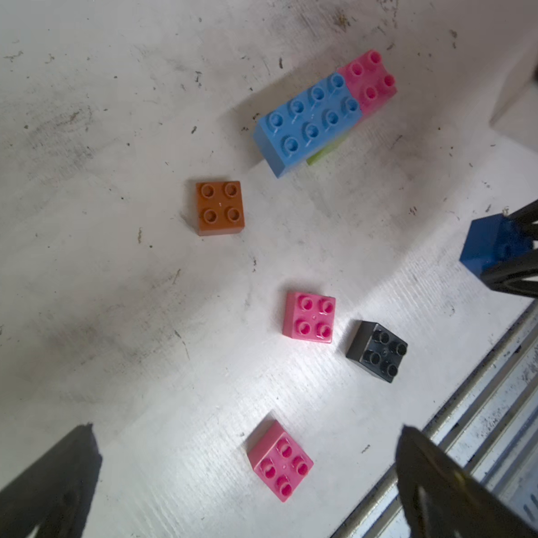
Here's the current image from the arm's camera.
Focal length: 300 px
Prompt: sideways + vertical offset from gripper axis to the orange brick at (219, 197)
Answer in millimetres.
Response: Left 18 millimetres, then up 37 millimetres.

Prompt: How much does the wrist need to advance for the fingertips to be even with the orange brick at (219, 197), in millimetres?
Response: Approx. 145 millimetres.

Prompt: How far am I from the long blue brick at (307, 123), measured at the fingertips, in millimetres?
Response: Approx. 163 millimetres.

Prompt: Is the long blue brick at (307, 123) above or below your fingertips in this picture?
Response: Above.

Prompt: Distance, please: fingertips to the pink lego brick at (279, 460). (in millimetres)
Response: Approx. 131 millimetres.

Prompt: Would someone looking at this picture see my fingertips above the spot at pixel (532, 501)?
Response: Yes.

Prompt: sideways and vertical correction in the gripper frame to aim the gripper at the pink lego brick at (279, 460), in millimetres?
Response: Right 23 millimetres, then down 111 millimetres.

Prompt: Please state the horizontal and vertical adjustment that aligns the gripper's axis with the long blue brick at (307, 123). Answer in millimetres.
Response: Right 37 millimetres, then up 80 millimetres.

